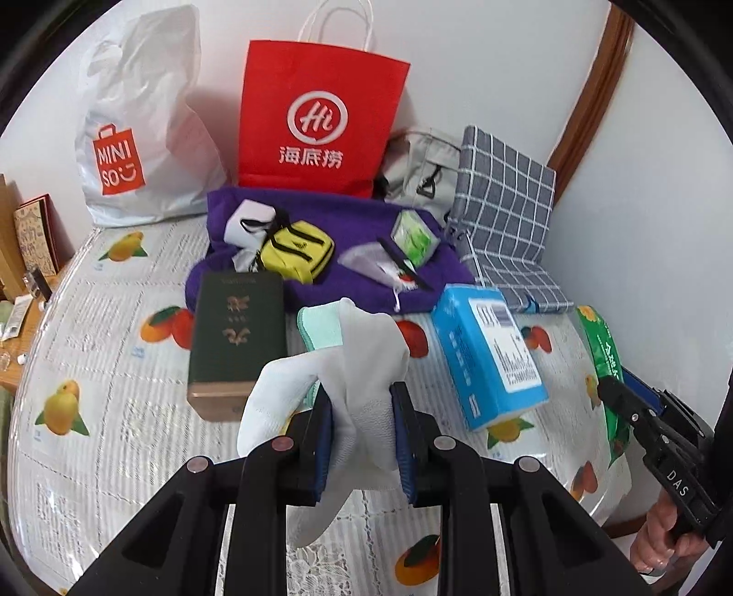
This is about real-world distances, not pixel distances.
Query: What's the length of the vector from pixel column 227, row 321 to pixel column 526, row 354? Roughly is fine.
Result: Approximately 30 cm
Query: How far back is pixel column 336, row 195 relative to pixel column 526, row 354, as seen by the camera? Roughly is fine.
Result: Approximately 14 cm
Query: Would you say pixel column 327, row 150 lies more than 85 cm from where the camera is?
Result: No
